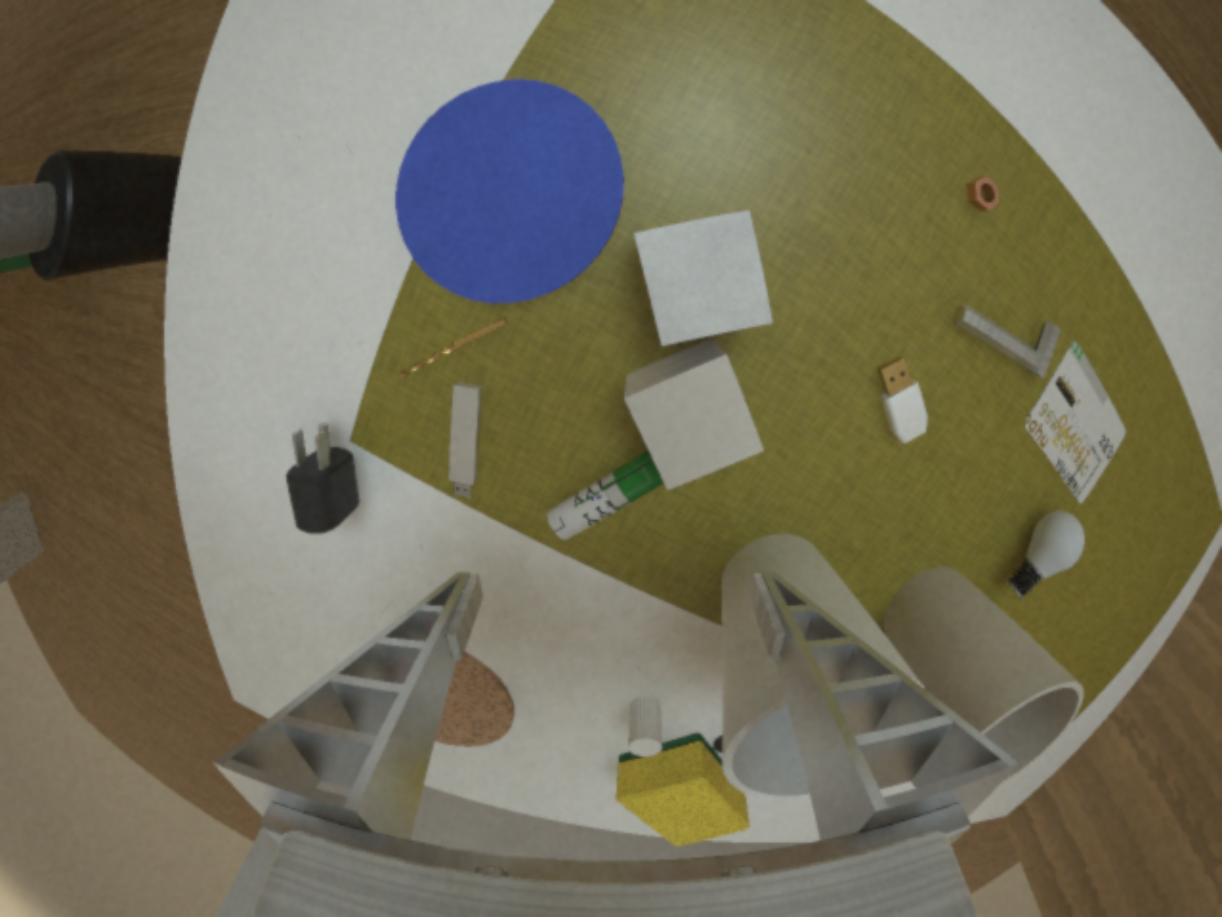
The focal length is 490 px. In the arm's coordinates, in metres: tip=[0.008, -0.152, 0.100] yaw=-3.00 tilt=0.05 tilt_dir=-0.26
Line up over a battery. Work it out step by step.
Battery: pixel (606, 497)
Spot straight below the gripper: (624, 484)
Error right in the picture ~ -0.007 m
Error up in the picture ~ -0.005 m
Picture right, in the arm's axes = (cos(yaw), sin(yaw)) = (cos(-3.00), sin(-3.00)) = (-0.990, -0.141)
Picture up, in the arm's axes = (-sin(yaw), cos(yaw)) = (0.141, -0.990)
Move = error right * picture right + error up * picture up = -0.007 * (-0.990, -0.141) + (-0.005) * (0.141, -0.990) = (0.006, 0.006) m
Goal = tip + move = (0.008, -0.152) + (0.006, 0.006) = (0.014, -0.146) m
Length of the move = sqrt(0.006**2 + 0.006**2) = 0.008 m
Lined up before the move (within 0.02 m)? 0.008 < 0.02, so yes
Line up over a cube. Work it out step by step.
Cube: pixel (692, 413)
Spot straight below the gripper: (624, 484)
Error right in the picture ~ 0.022 m
Error up in the picture ~ 0.035 m
Picture right, in the arm's axes = (cos(yaw), sin(yaw)) = (cos(-3.00), sin(-3.00)) = (-0.990, -0.141)
Picture up, in the arm's axes = (-sin(yaw), cos(yaw)) = (0.141, -0.990)
Move = error right * picture right + error up * picture up = 0.022 * (-0.990, -0.141) + 0.035 * (0.141, -0.990) = (-0.017, -0.038) m
Goal = tip + move = (0.008, -0.152) + (-0.017, -0.038) = (-0.009, -0.190) m
Length of the move = sqrt((-0.017)**2 + (-0.038)**2) = 0.042 m
Lined up before the move (within 0.02 m)? 0.042 >= 0.02, so no
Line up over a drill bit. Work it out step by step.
Drill bit: pixel (457, 344)
Spot straight below the gripper: (624, 484)
Error right in the picture ~ -0.064 m
Error up in the picture ~ 0.053 m
Picture right, in the arm's axes = (cos(yaw), sin(yaw)) = (cos(-3.00), sin(-3.00)) = (-0.990, -0.141)
Picture up, in the arm's axes = (-sin(yaw), cos(yaw)) = (0.141, -0.990)
Move = error right * picture right + error up * picture up = -0.064 * (-0.990, -0.141) + 0.053 * (0.141, -0.990) = (0.071, -0.043) m
Goal = tip + move = (0.008, -0.152) + (0.071, -0.043) = (0.079, -0.195) m
Length of the move = sqrt(0.071**2 + (-0.043)**2) = 0.083 m
Lined up before the move (within 0.02 m)? 0.083 >= 0.02, so no
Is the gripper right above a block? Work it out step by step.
Block: pixel (703, 277)
Spot straight below the gripper: (624, 484)
Error right in the picture ~ 0.024 m
Error up in the picture ~ 0.077 m
Picture right, in the arm's axes = (cos(yaw), sin(yaw)) = (cos(-3.00), sin(-3.00)) = (-0.990, -0.141)
Picture up, in the arm's axes = (-sin(yaw), cos(yaw)) = (0.141, -0.990)
Move = error right * picture right + error up * picture up = 0.024 * (-0.990, -0.141) + 0.077 * (0.141, -0.990) = (-0.013, -0.080) m
Goal = tip + move = (0.008, -0.152) + (-0.013, -0.080) = (-0.005, -0.232) m
Length of the move = sqrt((-0.013)**2 + (-0.080)**2) = 0.081 m
Lined up (within 0.02 m)? 0.081 >= 0.02, so no
